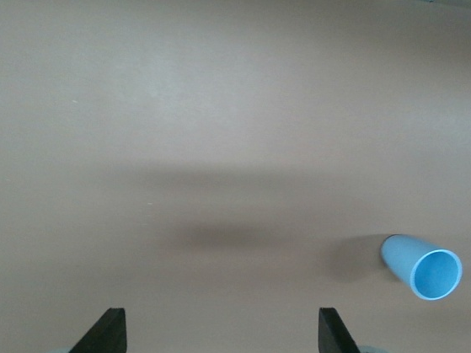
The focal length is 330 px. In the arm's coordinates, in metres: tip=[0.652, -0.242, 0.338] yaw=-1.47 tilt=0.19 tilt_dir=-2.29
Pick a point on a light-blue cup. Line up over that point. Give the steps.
Light-blue cup: pixel (427, 267)
Spot straight below the gripper: (206, 182)
Gap right in the picture: about 0.328 m
Gap up in the picture: about -0.135 m
Picture right, in the arm's axes = (cos(yaw), sin(yaw)) = (cos(-1.47), sin(-1.47)) = (0.101, -0.995)
Picture up, in the arm's axes = (-sin(yaw), cos(yaw)) = (0.995, 0.101)
Move = gap right * picture right + gap up * picture up = 0.328 * (0.101, -0.995) + (-0.135) * (0.995, 0.101) = (-0.101, -0.340) m
New position = tip + move = (0.652, -0.242) + (-0.101, -0.340) = (0.551, -0.582) m
Distance to move = sqrt((-0.101)^2 + (-0.340)^2) = 0.355 m
Lined up to begin with (within 0.02 m)? 0.355 >= 0.02, so no
